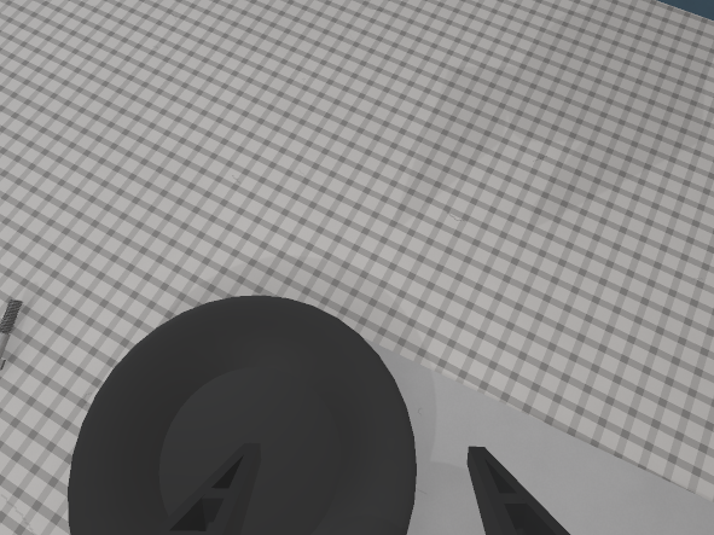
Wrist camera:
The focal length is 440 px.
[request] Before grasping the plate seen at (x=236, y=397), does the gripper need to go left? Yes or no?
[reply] Yes
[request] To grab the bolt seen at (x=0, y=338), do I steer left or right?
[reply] Left
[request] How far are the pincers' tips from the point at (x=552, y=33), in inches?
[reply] Around 11.1 in
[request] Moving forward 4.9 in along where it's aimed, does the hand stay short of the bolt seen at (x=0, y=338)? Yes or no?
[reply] No
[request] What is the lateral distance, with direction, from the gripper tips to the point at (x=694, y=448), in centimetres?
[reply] Right 15.1 cm
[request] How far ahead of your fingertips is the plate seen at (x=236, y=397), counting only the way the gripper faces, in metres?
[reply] Around 0.067 m
